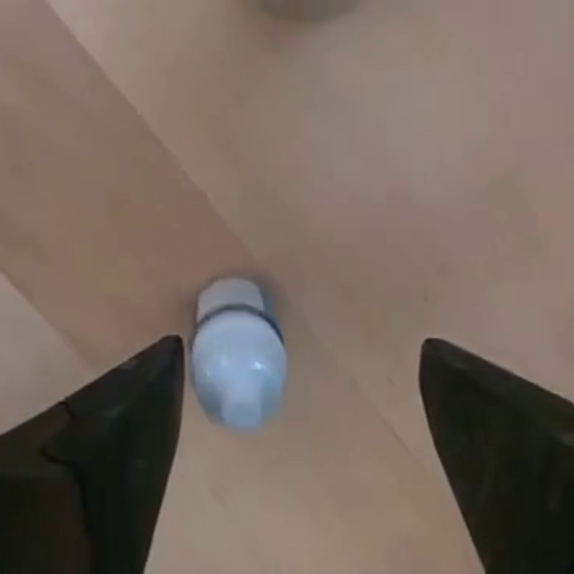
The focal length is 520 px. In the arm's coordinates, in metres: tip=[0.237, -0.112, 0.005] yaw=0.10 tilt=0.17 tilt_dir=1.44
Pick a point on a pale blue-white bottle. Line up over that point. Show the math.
Pale blue-white bottle: at (233, 354)
Going straight down, the gripper lands at: (296, 346)
Gap right in the image ≈ -0.015 m
Gap up in the image ≈ 0.011 m
Image right, in the arm's axes = (cos(yaw), sin(yaw)) = (cos(0.10), sin(0.10)) = (0.995, 0.100)
Image up, in the arm's axes = (-sin(yaw), cos(yaw)) = (-0.100, 0.995)
Move = gap right × image right + gap up × image up = -0.015 × (0.995, 0.100) + 0.011 × (-0.100, 0.995) = (-0.016, 0.009) m
Goal = tip + move = (0.237, -0.112) + (-0.016, 0.009) = (0.221, -0.103) m
Distance to move = √((-0.016)² + 0.009²) = 0.018 m
Already lined up (within 0.02 m)? 0.018 < 0.02, so yes
